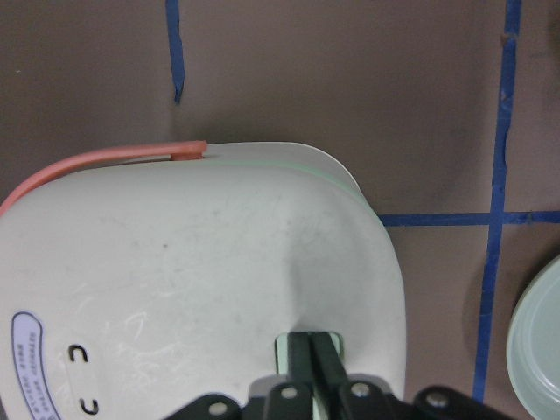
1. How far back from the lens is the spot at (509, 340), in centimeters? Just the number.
32.0
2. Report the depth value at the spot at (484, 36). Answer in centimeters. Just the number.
28.3
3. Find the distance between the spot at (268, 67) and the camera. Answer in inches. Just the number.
11.9
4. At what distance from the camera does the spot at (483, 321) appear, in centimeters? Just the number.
34.0
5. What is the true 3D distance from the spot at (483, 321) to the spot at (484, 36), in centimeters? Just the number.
22.5
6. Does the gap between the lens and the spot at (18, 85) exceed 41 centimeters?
Nope
